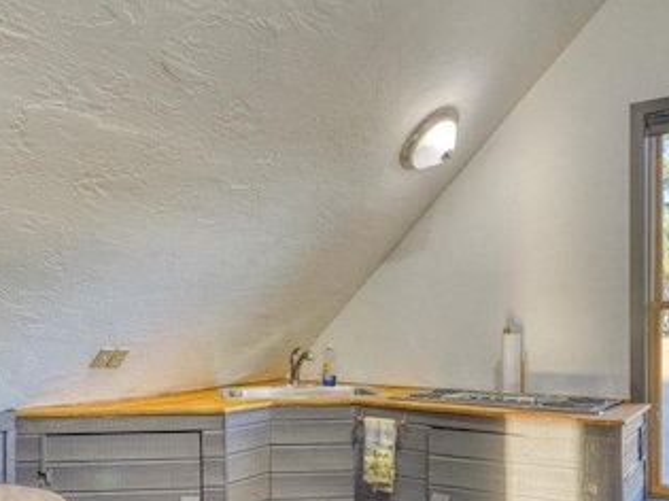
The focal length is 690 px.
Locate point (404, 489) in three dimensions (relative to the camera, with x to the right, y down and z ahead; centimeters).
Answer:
(30, 104, 297)

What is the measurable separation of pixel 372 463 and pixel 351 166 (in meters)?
1.28

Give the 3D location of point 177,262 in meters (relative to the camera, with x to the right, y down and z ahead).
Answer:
(-0.61, 0.05, 2.64)

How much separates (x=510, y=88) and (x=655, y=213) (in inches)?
33.3

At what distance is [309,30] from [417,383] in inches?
83.6

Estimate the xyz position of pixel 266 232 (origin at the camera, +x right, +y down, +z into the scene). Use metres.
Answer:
(-0.28, -0.07, 2.85)

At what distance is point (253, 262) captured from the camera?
2.97 meters

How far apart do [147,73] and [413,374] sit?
7.72ft

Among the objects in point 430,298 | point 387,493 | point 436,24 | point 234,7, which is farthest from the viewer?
point 430,298

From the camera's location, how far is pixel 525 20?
9.65 feet

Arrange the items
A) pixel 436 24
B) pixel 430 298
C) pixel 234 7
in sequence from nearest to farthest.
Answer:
pixel 234 7
pixel 436 24
pixel 430 298

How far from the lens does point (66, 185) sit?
2.00 meters

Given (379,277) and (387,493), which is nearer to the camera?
(387,493)

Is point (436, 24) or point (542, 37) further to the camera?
point (542, 37)

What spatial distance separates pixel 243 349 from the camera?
3535 mm

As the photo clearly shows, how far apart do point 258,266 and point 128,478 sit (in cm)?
104

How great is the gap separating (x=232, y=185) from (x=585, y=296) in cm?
174

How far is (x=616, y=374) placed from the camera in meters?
3.15

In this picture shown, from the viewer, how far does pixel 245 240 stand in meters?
2.81

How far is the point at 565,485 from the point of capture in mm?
2642

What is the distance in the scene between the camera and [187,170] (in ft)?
7.49

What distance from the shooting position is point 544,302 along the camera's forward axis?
11.0ft
